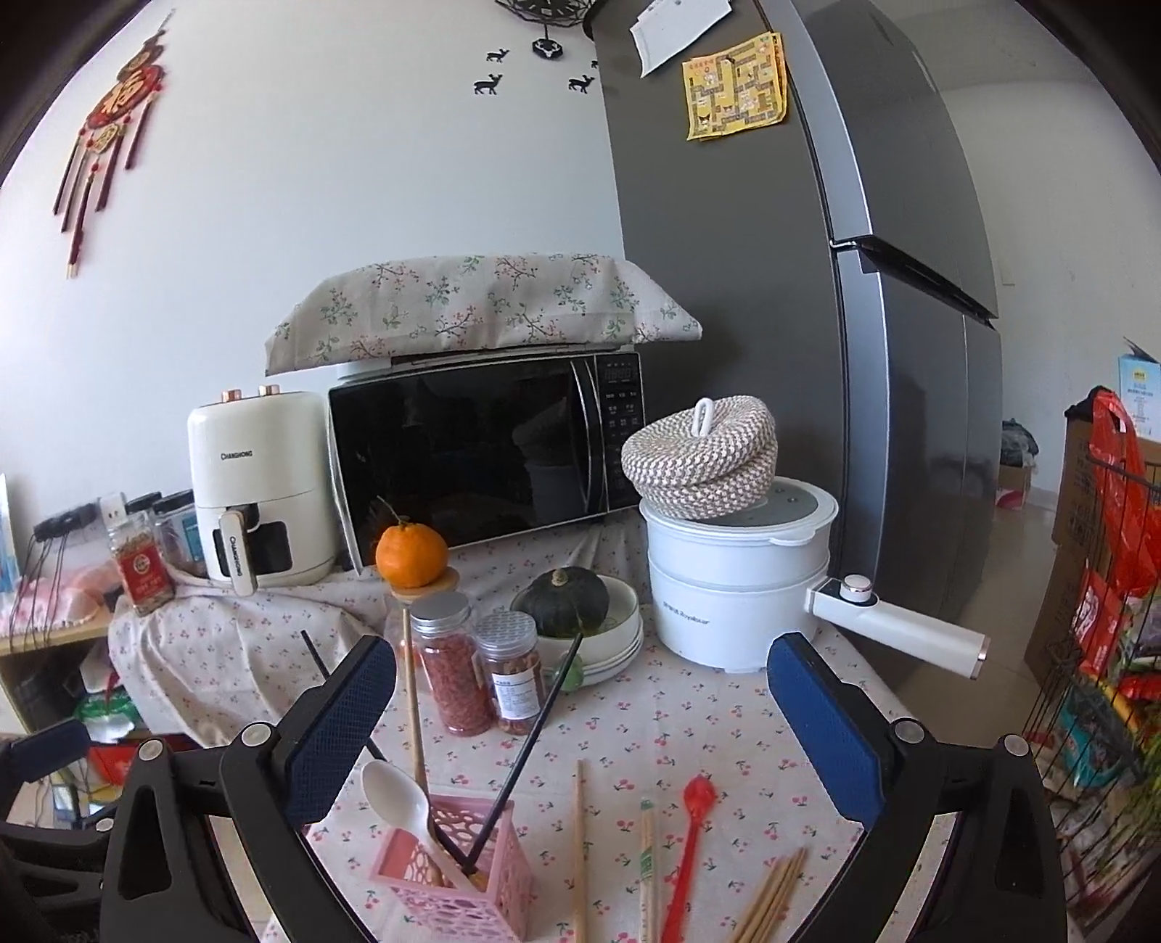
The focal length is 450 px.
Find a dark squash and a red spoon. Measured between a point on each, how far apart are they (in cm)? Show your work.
Dark squash: at (566, 600), depth ≈ 48.2 cm
Red spoon: at (699, 791), depth ≈ 32.1 cm
Gap across the image ≈ 18.5 cm
Depth gap = 48.2 - 32.1 = 16.1 cm
Straight-line distance = √(gap across the image² + depth gap²) = √(18.5² + 16.1²) = 24.5 cm
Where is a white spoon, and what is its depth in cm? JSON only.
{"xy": [392, 793], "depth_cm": 20.9}
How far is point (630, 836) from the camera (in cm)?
28.6
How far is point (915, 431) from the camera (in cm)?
50.7
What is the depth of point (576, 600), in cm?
48.3
